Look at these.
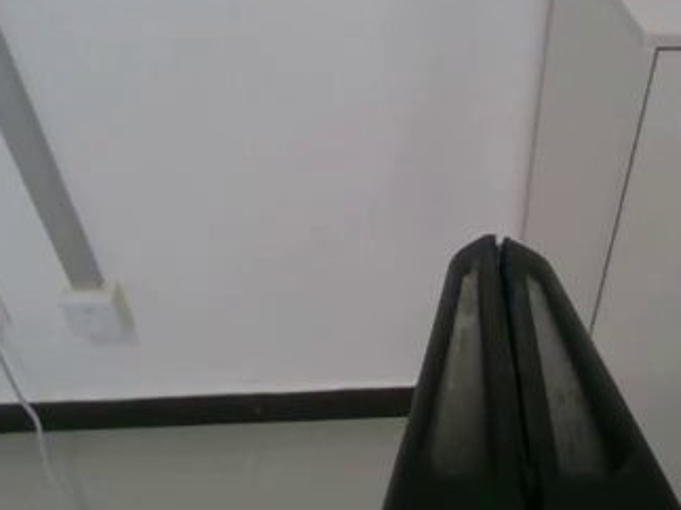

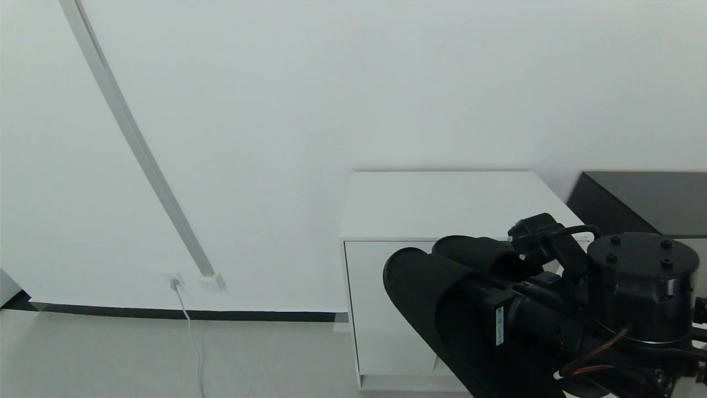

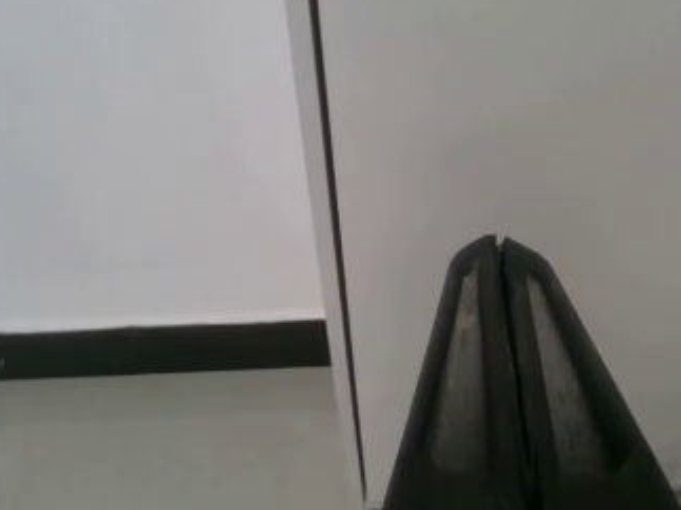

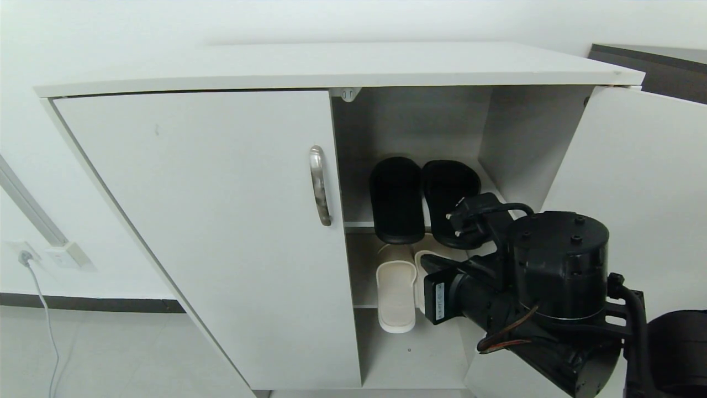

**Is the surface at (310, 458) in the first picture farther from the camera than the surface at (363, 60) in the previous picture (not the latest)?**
Yep

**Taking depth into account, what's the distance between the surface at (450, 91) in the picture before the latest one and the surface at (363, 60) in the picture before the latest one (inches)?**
1.5

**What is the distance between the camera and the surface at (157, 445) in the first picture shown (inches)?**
48.2

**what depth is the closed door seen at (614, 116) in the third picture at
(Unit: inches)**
12.0

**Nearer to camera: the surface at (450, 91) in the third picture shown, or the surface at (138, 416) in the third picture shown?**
surface at (450, 91) in the third picture shown

